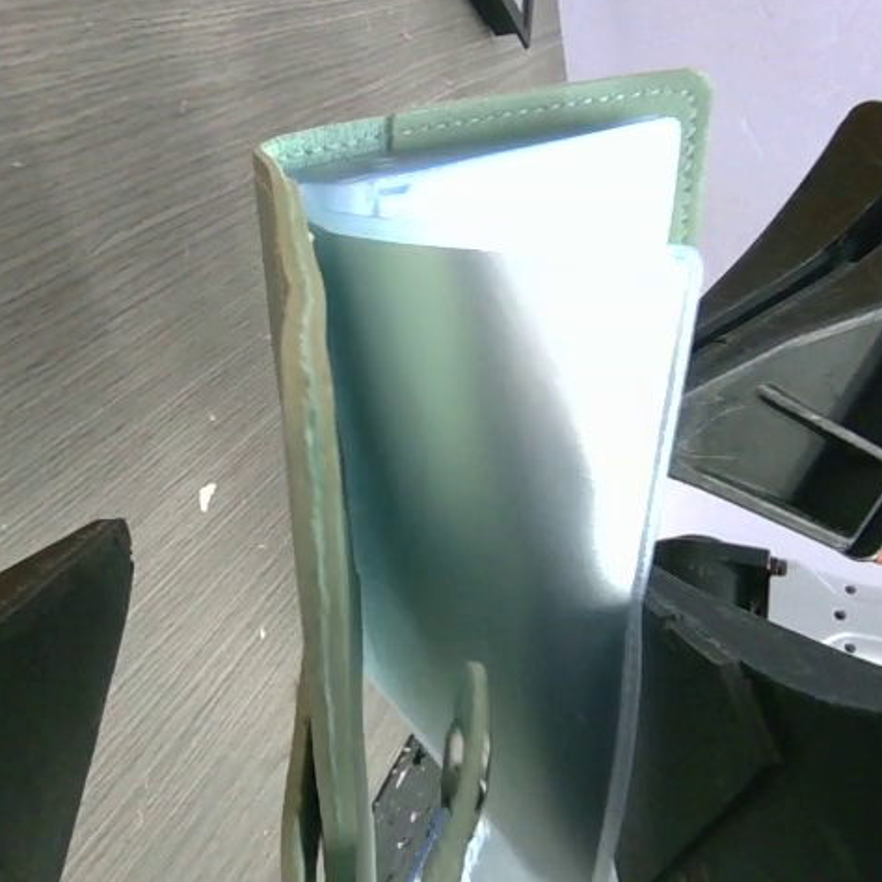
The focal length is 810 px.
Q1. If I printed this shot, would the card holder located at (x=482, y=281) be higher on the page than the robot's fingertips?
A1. yes

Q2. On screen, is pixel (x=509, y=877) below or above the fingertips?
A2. below

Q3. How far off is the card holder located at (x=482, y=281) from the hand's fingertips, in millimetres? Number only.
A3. 75

